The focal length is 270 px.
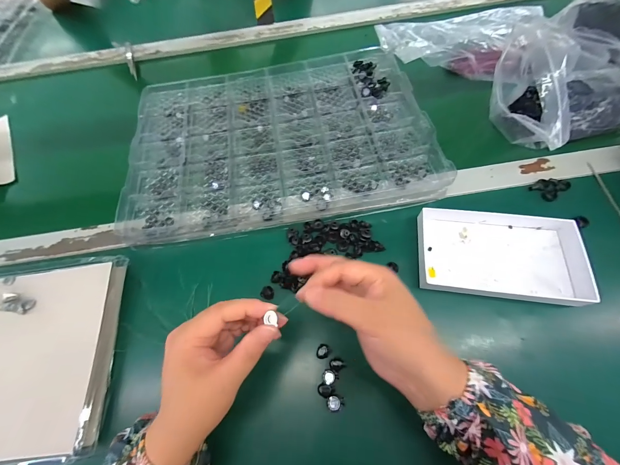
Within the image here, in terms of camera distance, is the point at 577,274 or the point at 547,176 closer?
the point at 577,274

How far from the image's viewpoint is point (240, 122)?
1.465 ft

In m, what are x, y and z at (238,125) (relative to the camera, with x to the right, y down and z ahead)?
(-0.118, -0.178, 0.445)

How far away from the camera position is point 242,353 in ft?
0.627

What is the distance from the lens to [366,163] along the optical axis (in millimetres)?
381

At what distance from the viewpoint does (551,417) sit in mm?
200

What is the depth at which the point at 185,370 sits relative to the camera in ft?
0.612

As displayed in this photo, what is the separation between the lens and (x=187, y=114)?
1.514ft

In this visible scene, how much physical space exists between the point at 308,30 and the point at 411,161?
418mm

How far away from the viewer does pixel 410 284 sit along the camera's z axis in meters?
0.326

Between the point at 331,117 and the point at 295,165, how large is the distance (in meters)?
0.118

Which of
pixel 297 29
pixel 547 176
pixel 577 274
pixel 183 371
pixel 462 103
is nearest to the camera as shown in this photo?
pixel 183 371

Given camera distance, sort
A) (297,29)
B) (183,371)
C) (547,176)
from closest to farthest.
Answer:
(183,371) → (547,176) → (297,29)

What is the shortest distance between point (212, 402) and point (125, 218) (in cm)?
28.2

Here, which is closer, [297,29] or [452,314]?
[452,314]

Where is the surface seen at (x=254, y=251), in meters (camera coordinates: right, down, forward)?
(-0.074, 0.025, 0.355)

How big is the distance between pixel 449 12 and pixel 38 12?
3.367 feet

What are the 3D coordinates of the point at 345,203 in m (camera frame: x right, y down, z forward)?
(0.049, -0.040, 0.367)

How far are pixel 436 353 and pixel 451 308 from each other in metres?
0.150

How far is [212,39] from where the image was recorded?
0.594m

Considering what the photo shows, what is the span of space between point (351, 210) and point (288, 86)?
278 mm

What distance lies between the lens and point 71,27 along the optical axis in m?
0.751

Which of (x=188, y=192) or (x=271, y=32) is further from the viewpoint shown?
(x=271, y=32)
